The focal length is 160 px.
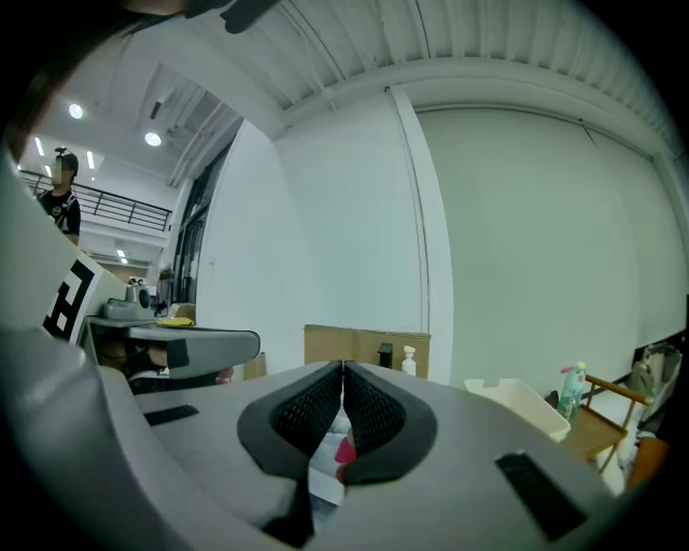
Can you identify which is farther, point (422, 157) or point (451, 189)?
point (451, 189)

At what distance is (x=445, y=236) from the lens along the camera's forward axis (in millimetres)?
596

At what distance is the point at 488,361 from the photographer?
2.006ft

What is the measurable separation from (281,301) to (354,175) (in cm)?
86.2

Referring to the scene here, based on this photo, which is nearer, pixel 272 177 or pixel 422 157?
pixel 422 157

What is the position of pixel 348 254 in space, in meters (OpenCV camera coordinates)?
(0.013, -0.121, 0.796)

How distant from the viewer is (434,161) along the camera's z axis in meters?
0.828

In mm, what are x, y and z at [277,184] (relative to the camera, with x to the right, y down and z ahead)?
(-543, -749, 1122)

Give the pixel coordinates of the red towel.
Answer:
(346,449)

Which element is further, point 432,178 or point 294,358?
point 294,358

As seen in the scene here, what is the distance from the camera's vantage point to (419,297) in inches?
25.15

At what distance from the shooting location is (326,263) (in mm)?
839

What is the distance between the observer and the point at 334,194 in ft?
2.889

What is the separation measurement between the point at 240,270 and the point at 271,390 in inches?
53.84

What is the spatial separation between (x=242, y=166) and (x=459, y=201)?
2197 millimetres

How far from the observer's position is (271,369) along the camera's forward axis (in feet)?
2.992

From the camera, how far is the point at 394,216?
2.374 ft

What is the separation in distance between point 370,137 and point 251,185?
1165 mm
